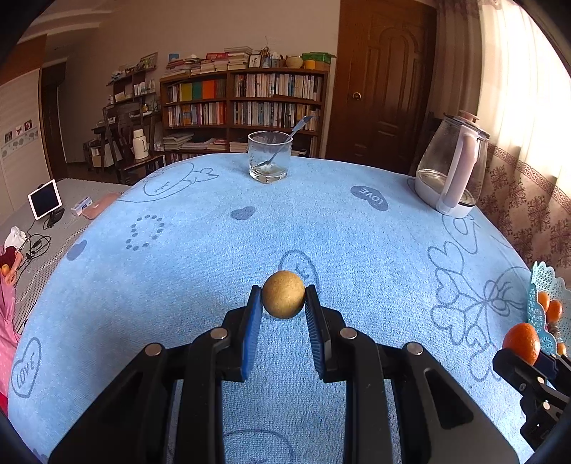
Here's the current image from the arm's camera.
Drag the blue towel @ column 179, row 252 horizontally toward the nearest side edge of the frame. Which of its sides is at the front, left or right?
left
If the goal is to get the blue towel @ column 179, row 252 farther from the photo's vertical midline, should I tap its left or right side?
right
